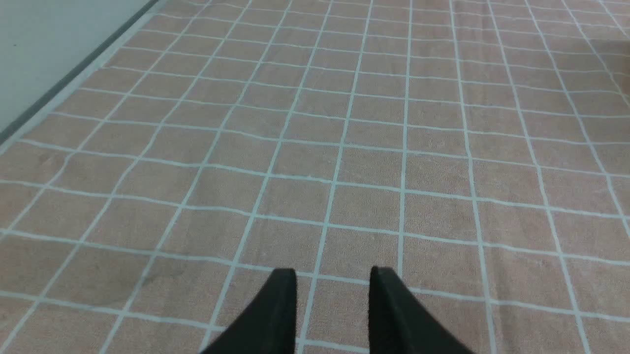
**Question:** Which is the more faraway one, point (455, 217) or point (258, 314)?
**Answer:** point (455, 217)

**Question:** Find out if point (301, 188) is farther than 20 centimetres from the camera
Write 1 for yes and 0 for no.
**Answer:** 1

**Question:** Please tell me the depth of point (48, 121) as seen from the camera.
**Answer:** 35.2 centimetres

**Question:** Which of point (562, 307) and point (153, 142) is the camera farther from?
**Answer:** point (153, 142)

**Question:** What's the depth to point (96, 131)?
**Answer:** 34.5 centimetres

